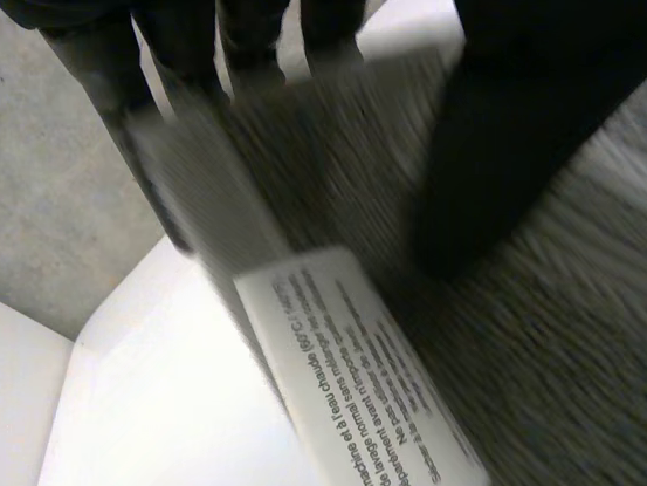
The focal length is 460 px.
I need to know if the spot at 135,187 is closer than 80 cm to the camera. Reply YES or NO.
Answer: YES.
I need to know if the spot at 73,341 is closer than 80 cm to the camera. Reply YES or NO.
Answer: YES.
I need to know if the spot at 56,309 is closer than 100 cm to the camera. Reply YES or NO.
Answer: YES.
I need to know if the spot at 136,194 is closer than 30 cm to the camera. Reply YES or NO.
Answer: NO.
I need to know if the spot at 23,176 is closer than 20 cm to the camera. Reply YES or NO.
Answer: NO.
